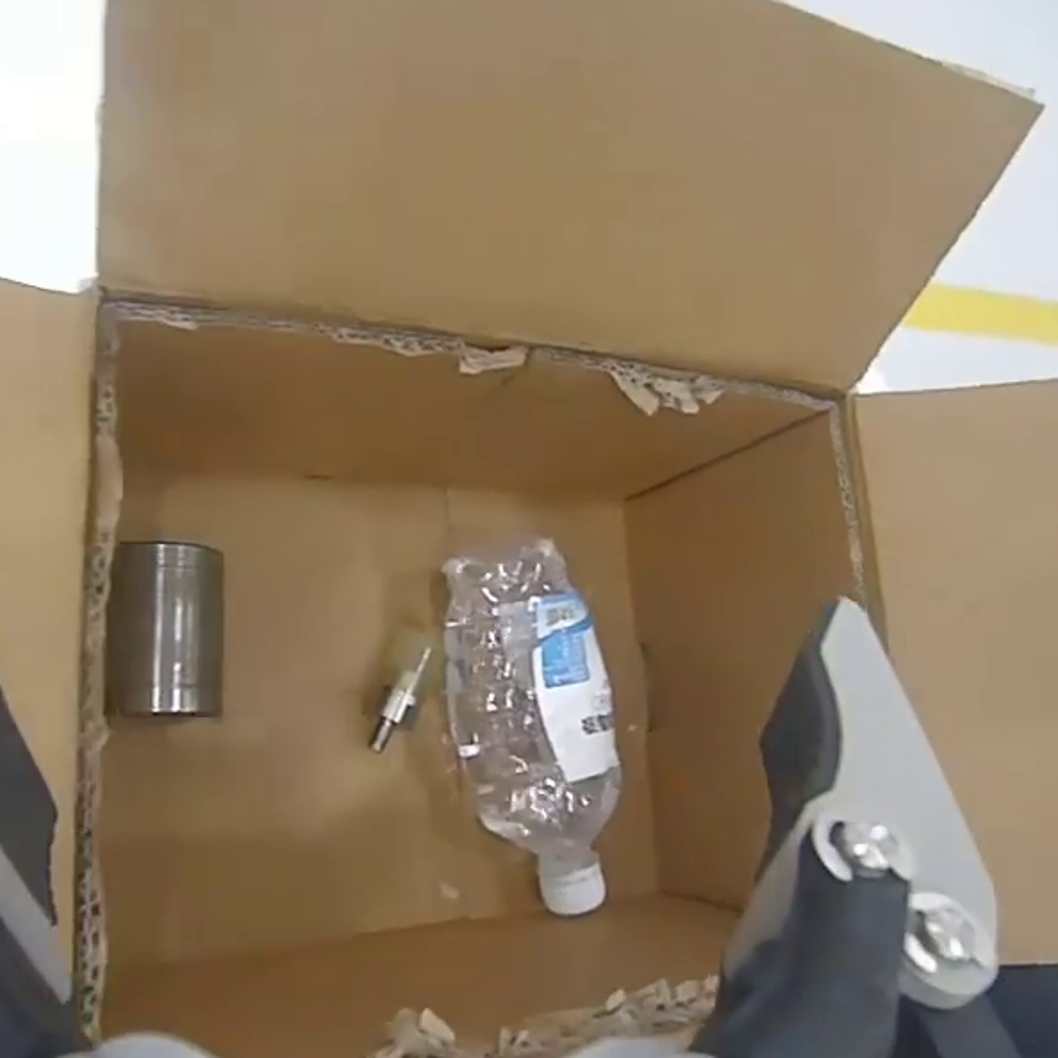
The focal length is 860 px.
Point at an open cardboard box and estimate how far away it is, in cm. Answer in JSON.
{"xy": [484, 113], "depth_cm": 23.9}
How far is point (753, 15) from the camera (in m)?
0.235
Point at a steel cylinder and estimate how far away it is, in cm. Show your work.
Location: (166, 628)
Edges: (165, 541), (165, 719)
Apparent span = 719 - 541 = 178 px
Actual span ~ 7.4 cm
Depth = focal length * actual span / apparent span = 860 * 7.4 / 178 = 35.8 cm
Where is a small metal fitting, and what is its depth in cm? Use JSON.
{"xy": [395, 703], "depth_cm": 40.9}
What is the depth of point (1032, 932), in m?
0.308
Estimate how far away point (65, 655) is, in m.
0.226
